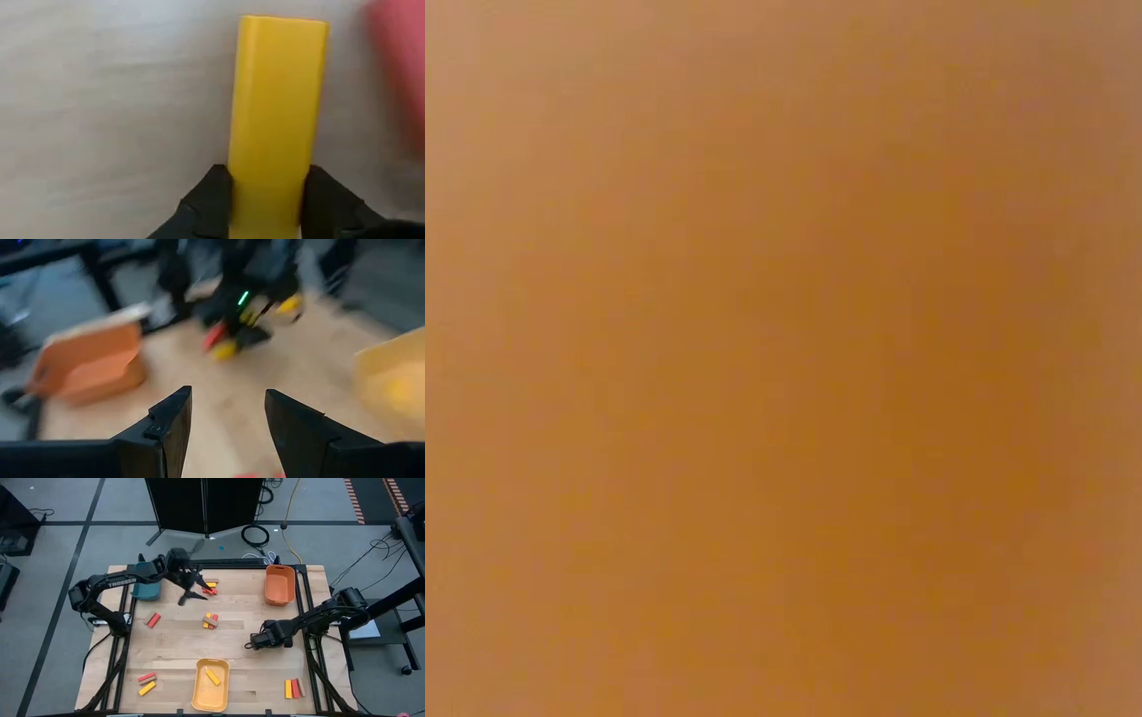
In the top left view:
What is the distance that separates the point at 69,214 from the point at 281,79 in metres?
0.099

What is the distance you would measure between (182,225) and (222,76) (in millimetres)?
56

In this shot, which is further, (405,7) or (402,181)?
(402,181)

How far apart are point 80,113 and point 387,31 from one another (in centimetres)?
10.4

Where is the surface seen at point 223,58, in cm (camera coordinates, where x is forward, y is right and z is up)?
(10.7, 0.4, 2.0)

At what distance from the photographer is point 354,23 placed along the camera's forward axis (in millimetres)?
100

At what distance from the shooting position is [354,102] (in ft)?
0.348

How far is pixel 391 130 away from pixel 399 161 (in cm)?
1.2

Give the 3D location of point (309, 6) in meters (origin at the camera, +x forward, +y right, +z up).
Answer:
(0.100, 0.030, 0.036)

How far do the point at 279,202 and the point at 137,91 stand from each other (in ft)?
0.197

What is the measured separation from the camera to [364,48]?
0.101 metres

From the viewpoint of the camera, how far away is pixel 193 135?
11.5 cm

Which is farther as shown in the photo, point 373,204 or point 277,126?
point 373,204

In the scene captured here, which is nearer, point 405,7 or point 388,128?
point 405,7

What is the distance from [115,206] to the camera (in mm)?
126

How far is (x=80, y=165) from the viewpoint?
0.401 ft

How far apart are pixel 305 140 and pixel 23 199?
111mm

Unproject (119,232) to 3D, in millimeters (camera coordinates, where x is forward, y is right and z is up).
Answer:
(129, -37, -45)

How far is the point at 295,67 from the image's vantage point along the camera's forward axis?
0.286 feet

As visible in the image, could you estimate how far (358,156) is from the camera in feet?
0.363

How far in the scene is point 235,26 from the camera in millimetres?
103
